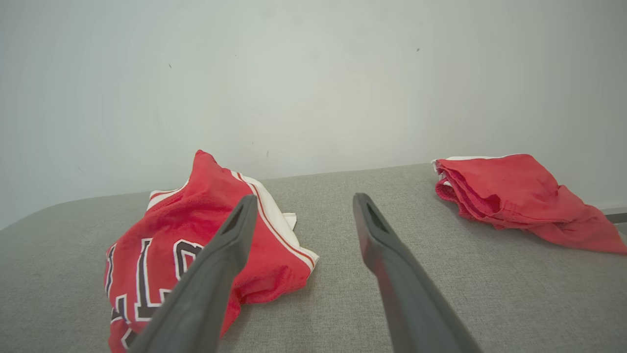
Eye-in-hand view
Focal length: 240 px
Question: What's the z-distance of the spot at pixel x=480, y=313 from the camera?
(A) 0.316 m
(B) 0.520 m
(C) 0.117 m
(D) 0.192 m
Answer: (D)

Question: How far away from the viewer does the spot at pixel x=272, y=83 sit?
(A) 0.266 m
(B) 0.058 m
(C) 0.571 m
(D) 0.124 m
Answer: (C)

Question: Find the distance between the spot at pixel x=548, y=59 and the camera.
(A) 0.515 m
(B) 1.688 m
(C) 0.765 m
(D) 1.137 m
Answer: (A)

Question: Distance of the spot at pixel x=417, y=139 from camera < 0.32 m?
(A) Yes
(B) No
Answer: (B)

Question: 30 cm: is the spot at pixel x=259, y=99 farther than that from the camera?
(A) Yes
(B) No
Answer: (A)

